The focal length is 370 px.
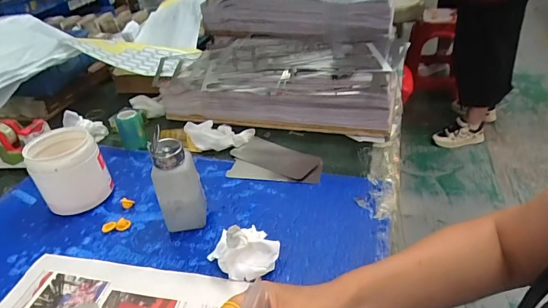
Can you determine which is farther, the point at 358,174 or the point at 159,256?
the point at 358,174

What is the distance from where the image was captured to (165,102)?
765 millimetres

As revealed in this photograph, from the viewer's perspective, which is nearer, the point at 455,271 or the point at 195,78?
the point at 455,271

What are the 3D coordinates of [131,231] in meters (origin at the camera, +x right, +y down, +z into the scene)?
(-0.202, 0.109, 0.526)

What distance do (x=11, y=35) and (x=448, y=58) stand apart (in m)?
2.428

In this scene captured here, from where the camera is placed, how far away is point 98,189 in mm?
567

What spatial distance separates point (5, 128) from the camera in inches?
25.95

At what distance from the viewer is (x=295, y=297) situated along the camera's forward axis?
0.337 meters

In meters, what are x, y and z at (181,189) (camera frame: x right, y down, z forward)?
(-0.118, 0.046, 0.474)

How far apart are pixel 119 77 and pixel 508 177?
5.434 ft

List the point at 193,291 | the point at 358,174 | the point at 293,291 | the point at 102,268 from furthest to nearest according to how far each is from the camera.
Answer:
the point at 358,174 > the point at 102,268 > the point at 193,291 > the point at 293,291

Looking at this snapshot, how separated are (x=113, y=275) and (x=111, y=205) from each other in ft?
0.466

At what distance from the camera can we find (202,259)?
47.0 cm

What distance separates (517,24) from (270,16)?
1.563 meters

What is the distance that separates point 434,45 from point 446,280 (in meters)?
2.436

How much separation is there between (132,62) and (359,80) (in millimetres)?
478

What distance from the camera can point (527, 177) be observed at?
1.647 metres

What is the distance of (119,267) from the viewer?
47.2 cm

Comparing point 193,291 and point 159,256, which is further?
point 159,256

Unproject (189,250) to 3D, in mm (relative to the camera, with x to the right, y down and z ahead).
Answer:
(-110, 127, 486)

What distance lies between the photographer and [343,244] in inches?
18.71

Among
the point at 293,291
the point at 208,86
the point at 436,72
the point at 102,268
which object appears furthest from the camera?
the point at 436,72

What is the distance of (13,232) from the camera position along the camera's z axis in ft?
1.781
